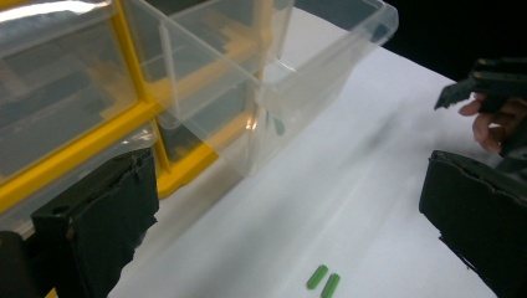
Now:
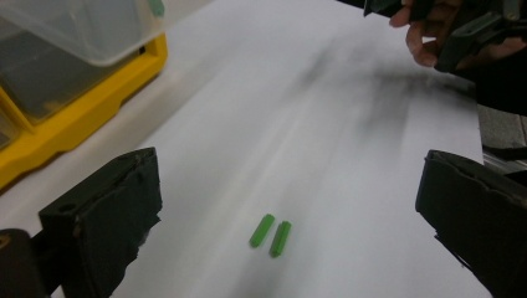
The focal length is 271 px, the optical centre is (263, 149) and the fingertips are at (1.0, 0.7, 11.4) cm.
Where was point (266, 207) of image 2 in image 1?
[322, 258]
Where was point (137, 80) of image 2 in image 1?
[233, 136]
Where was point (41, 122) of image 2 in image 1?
[175, 164]
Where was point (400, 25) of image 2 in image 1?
[469, 114]
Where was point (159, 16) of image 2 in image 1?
[279, 135]
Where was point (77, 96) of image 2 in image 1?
[196, 144]
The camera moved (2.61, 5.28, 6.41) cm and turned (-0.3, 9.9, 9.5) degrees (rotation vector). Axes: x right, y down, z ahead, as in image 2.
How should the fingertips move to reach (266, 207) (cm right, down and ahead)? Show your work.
Match in image 1: (322, 258)
Lens distortion: small
With the camera's turn undone = (322, 258) rotated by (0.3, -9.9, -9.5) degrees = (291, 246)
Parallax in y = 246 − 207 = 39 px
Pixels from centre = 246 − 149 = 97 px
Depth = (focal length × move down − pixels from centre × move ahead) / parallax = (271 × 5.28 − 97 × 6.41) / 39 = (1430.88 − 621.77) / 39 = 809.11 / 39 = 20.7 cm
Right of the camera = (x − centre x) × depth / focal length = (266 − 263) × 20.7 / 271 = 0.2 cm
Down from the camera = (y − centre y) × depth / focal length = (207 − 149) × 20.7 / 271 = 4.4 cm
From the fingertips = (right, down, depth) − fingertips = (0.2, 4.4, 20.7) − (1.0, 0.7, 11.4) = (-0.8, 3.7, 9.3) cm
Between the fingers? no
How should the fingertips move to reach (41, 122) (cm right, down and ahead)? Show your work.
Match in image 1: (175, 164)
Lens distortion: small
With the camera's turn undone = (175, 164) rotated by (0.3, -9.9, -9.5) degrees = (124, 183)
Parallax in x = 124 − 41 = 83 px
Pixels from centre = 124 − 263 = -139 px
Depth = (focal length × move right − pixels from centre × move ahead) / parallax = (271 × 2.61 − (-139) × 6.41) / 83 = (707.31 − (-890.99)) / 83 = 1598.3 / 83 = 19.3 cm
Right of the camera ≈ -16.0 cm
Down from the camera ≈ -2.0 cm
From the fingertips = (right, down, depth) − fingertips = (-16.0, -2.0, 19.3) − (1.0, 0.7, 11.4) = (-17.0, -2.7, 7.9) cm
Between the fingers? no
